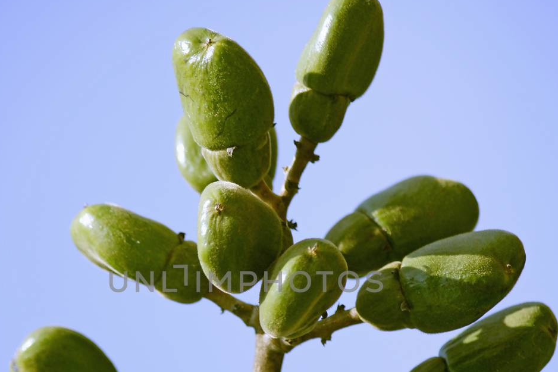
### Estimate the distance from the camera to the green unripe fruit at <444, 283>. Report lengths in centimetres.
From the lens, the green unripe fruit at <444, 283> is about 27.7 centimetres away.

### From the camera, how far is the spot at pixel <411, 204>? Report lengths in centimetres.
The camera is separated from the spot at pixel <411, 204> by 29.8 centimetres.

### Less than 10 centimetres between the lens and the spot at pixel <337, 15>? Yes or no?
No

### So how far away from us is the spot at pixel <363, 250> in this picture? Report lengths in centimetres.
The camera sees the spot at pixel <363, 250> at a depth of 29.7 centimetres.

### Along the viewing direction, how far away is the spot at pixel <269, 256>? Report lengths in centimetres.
The camera sees the spot at pixel <269, 256> at a depth of 28.1 centimetres.

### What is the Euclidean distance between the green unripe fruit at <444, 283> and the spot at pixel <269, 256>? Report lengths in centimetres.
The 3D distance between the green unripe fruit at <444, 283> and the spot at pixel <269, 256> comes to 3.2 centimetres.

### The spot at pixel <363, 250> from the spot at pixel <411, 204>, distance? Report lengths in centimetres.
The Euclidean distance from the spot at pixel <363, 250> to the spot at pixel <411, 204> measures 1.3 centimetres.

